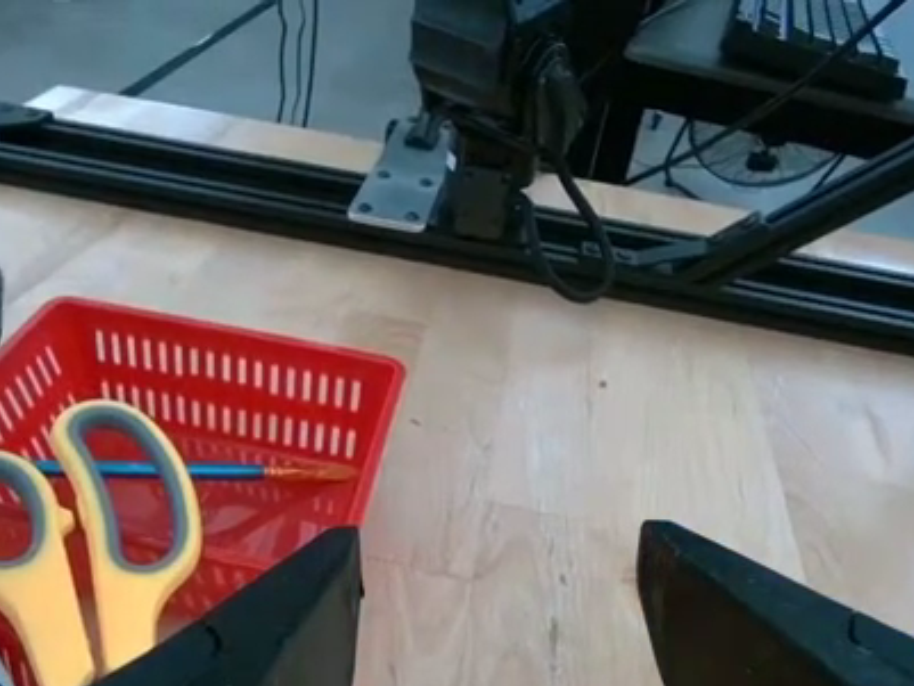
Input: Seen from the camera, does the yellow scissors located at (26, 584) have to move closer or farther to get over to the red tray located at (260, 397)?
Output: Farther
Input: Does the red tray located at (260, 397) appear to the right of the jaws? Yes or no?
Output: No
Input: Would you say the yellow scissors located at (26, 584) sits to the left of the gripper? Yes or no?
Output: Yes
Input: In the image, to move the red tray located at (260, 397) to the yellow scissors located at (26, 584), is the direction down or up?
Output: Down
